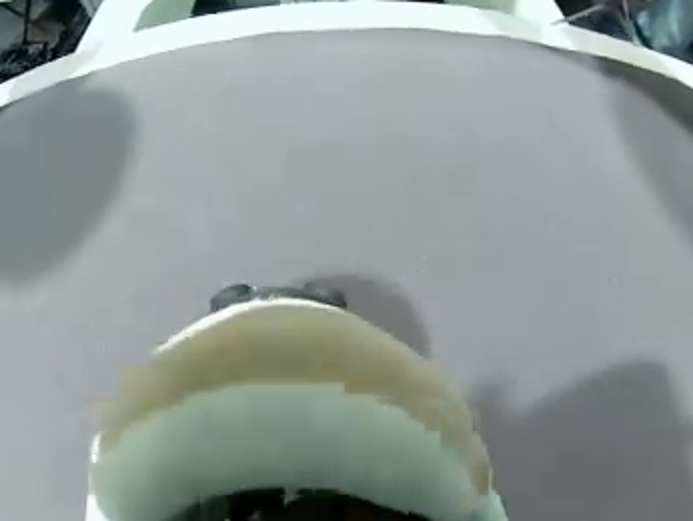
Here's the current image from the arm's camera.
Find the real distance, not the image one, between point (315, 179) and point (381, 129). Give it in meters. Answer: 0.041
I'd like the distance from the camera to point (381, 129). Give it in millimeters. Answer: 194
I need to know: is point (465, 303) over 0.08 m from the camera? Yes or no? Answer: yes
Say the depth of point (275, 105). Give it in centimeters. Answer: 20.2
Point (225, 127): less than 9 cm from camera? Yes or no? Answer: no
